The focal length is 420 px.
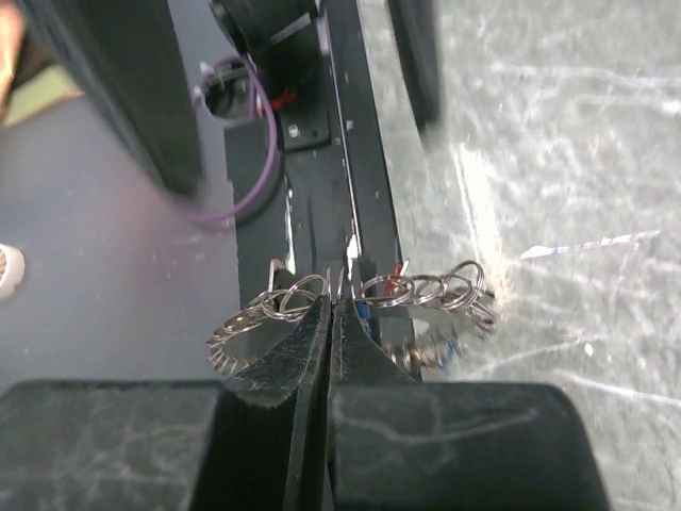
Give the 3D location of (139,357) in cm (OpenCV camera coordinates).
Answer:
(-20.0, 9.9, 39.8)

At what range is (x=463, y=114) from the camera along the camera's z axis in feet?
1.344

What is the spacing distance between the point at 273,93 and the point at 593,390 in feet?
1.320

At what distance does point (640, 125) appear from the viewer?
37.3 cm

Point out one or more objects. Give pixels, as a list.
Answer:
- keys [235, 346]
- keyring [279, 303]

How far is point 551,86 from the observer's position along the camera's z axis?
1.312ft

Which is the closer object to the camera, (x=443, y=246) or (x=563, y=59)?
(x=443, y=246)

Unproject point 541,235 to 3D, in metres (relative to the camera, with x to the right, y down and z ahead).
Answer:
(0.167, -0.016, 0.362)

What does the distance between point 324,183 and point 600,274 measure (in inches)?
10.19

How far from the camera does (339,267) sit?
15.31 inches

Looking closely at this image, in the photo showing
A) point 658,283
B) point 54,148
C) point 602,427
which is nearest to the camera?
point 602,427

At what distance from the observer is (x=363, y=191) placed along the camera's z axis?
1.346 feet

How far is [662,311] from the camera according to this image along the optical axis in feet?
1.073

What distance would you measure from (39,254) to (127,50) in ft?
1.589

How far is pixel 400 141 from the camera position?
16.34 inches

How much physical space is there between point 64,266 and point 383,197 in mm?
348

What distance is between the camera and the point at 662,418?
1.008 feet

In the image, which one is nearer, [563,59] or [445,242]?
[445,242]
